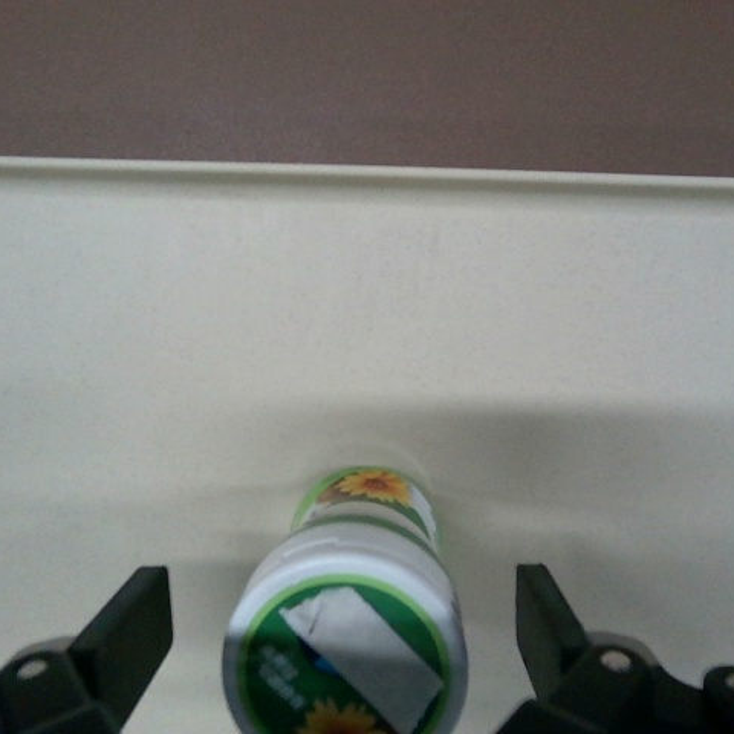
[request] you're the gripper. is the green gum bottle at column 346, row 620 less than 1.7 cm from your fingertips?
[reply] Nope.
